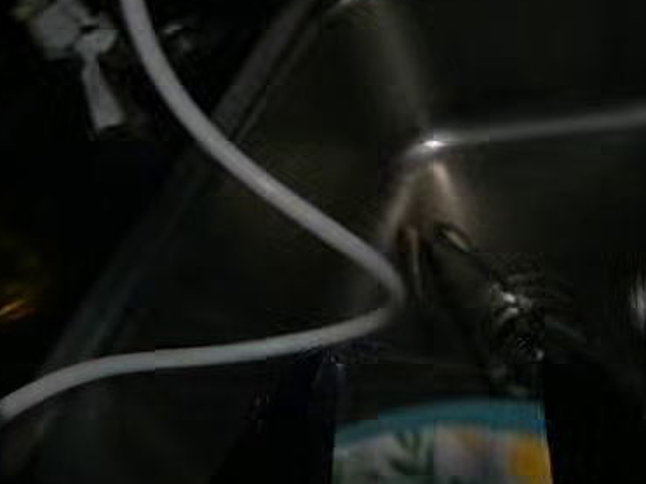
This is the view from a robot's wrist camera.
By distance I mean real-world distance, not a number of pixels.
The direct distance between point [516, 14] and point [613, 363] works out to 28.8 cm.
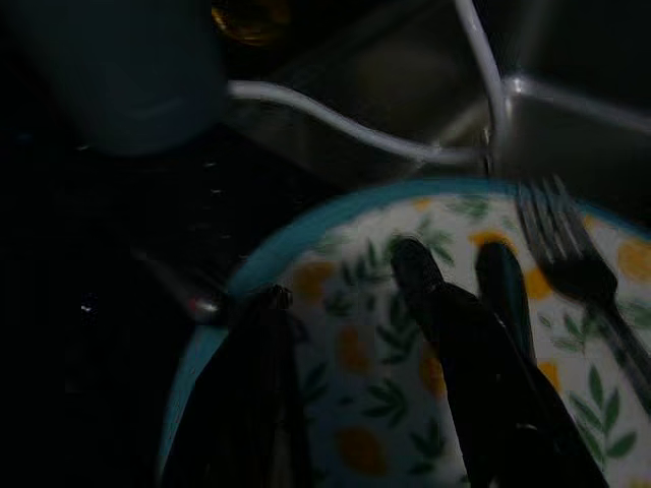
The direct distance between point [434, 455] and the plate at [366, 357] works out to 3.4 cm.
